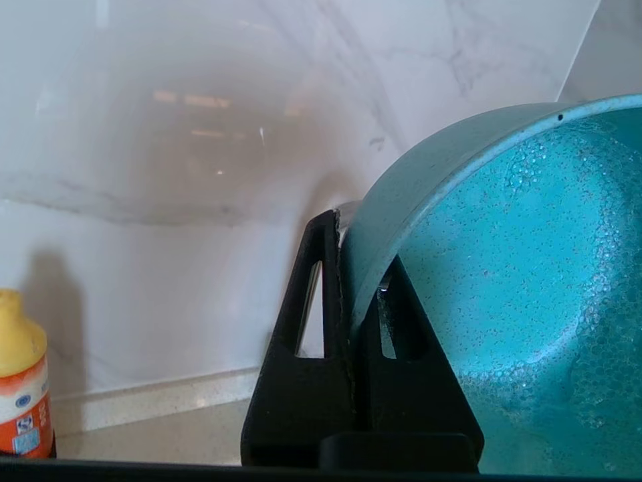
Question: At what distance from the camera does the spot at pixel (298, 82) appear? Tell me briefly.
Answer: It's 47.1 centimetres away.

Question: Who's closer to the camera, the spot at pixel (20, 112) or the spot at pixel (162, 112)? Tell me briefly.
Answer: The spot at pixel (20, 112) is closer to the camera.

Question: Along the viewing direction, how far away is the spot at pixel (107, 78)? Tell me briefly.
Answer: The depth is 37.7 centimetres.

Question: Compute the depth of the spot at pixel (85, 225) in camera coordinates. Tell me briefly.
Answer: I'd say 42.2 centimetres.

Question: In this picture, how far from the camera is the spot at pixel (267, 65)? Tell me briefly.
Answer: 44.5 centimetres from the camera.

